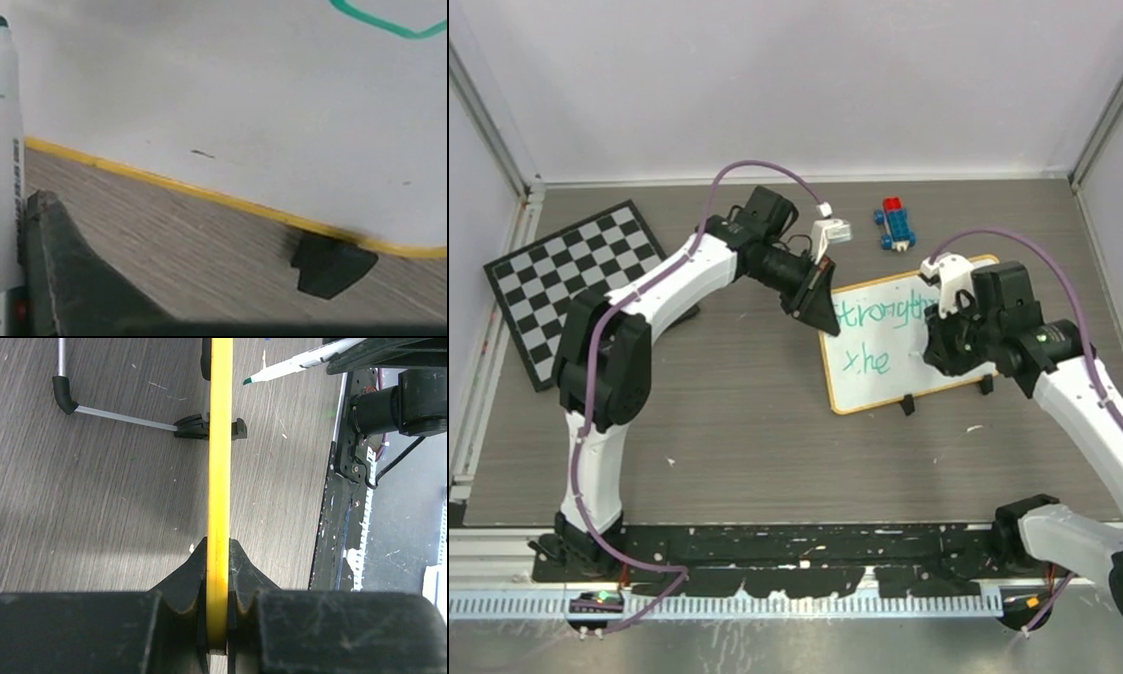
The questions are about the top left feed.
In this image, the depth of the whiteboard at (362, 72) is roughly 18 cm.
The z-distance from the camera to pixel (322, 42) is 18 cm.
Measured point to point, the whiteboard at (362, 72) and pixel (76, 218) are 14 cm apart.
Along the camera's viewing axis, pixel (76, 218) is 28 cm out.
Pixel (257, 82) sits 19 cm from the camera.
